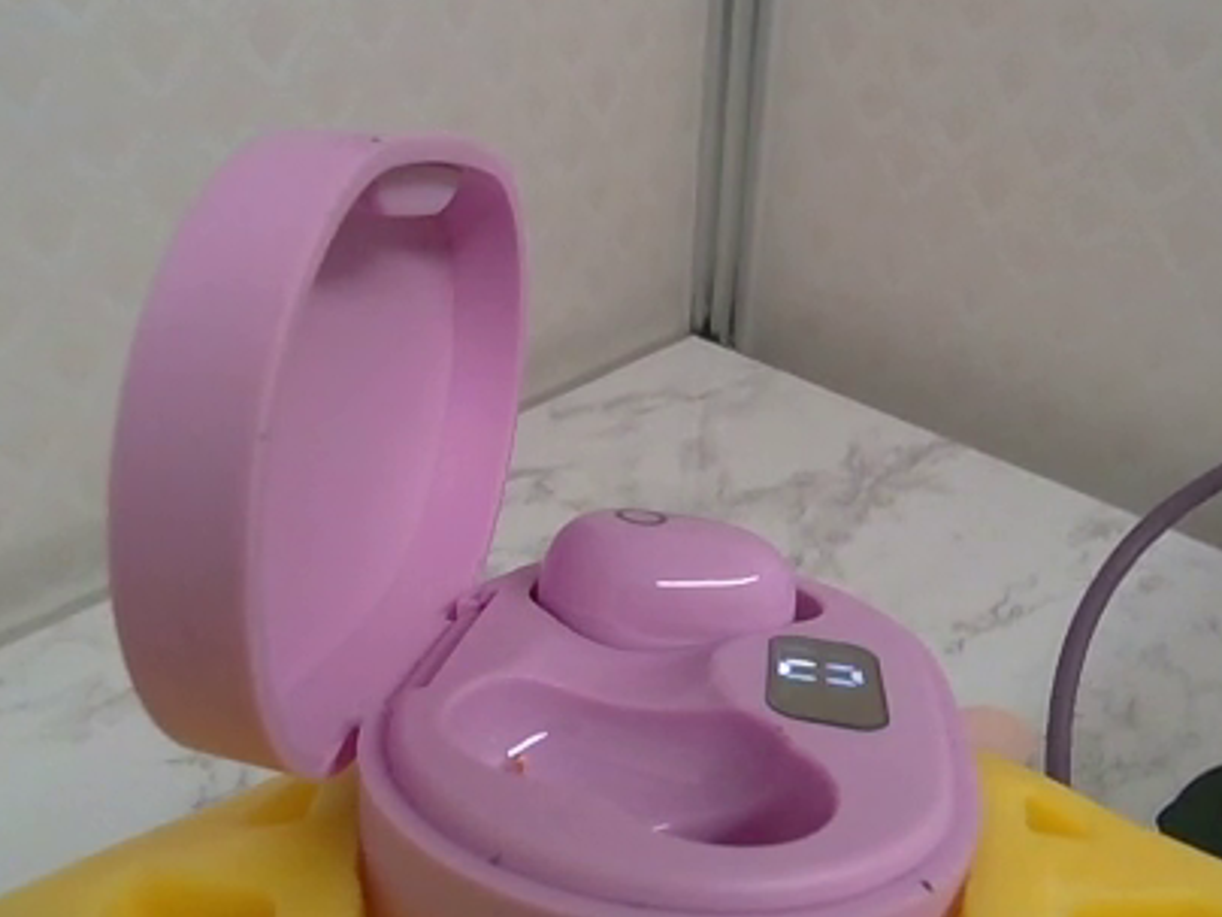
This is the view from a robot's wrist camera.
Input: Trimming the image from the bottom edge upward, which of the hinged lid or the small pinkish-purple earbud located at column 633, row 576 stays visible longer?
Output: the hinged lid
Input: In standard image coordinates, is the x value of the hinged lid greater than half the image width?
Output: no
Input: If a level laser beam moves upward across the image from its bottom, which of the small pinkish-purple earbud located at column 633, row 576 or the hinged lid does it cross first?
Output: the small pinkish-purple earbud
Input: To centre the hinged lid by extending the frame, which side should I extend, left or right?
Output: left
